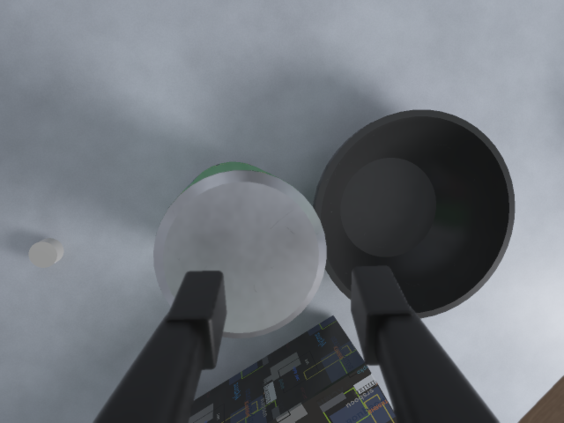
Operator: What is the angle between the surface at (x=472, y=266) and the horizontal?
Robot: 75°
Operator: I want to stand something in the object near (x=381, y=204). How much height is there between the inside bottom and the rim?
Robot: 4 centimetres
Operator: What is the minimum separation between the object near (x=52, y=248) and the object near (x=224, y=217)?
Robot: 8 centimetres
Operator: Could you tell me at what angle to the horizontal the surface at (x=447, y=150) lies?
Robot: 56°
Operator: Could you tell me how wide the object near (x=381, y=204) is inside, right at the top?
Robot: 12 centimetres
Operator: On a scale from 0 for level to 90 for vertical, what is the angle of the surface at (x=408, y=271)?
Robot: 48°
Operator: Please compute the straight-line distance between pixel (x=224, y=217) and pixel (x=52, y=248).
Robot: 16 centimetres
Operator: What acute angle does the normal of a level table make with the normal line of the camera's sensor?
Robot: 12°
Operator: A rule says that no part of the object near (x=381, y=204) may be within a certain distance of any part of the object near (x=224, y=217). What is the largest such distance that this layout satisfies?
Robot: 1 centimetre
